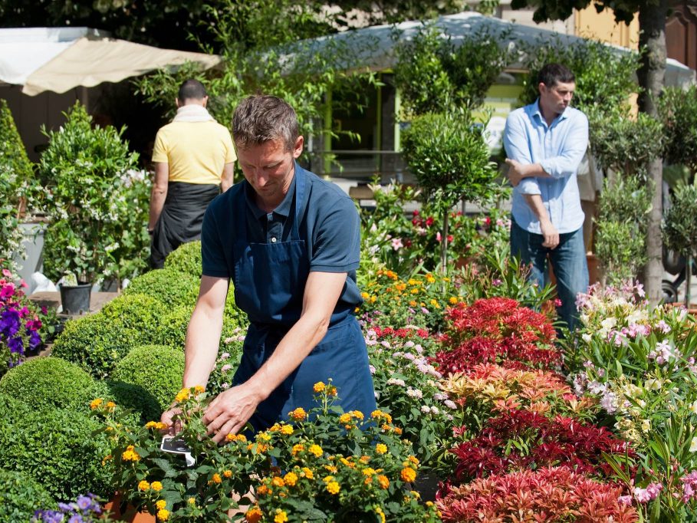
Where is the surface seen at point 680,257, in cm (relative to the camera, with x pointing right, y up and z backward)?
(315, 4, -851)

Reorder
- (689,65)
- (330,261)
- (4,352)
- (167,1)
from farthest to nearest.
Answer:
1. (689,65)
2. (167,1)
3. (4,352)
4. (330,261)

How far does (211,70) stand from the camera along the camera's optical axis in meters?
11.6

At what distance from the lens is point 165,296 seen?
4.88m

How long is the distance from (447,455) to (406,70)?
542 centimetres

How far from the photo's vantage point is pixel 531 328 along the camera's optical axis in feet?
14.5

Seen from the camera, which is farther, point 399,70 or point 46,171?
point 399,70

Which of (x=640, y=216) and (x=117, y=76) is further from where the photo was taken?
(x=117, y=76)

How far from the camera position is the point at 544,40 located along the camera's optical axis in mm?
9080

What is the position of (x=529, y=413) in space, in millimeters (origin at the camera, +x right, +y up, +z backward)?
(646, -543, -3196)

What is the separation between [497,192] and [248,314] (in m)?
4.96

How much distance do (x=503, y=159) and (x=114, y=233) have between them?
4.57 m

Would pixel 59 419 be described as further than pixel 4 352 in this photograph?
No

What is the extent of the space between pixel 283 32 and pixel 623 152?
454 centimetres

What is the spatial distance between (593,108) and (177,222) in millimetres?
3559

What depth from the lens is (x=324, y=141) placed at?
44.8ft

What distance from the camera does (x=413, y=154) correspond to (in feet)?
22.6

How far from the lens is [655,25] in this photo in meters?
7.29

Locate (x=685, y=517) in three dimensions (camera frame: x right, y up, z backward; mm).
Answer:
(1026, -779, -2734)

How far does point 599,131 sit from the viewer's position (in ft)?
23.0

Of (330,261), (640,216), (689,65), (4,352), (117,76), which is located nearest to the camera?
(330,261)

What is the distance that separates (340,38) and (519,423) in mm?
7016

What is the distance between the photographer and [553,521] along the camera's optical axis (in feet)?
8.34
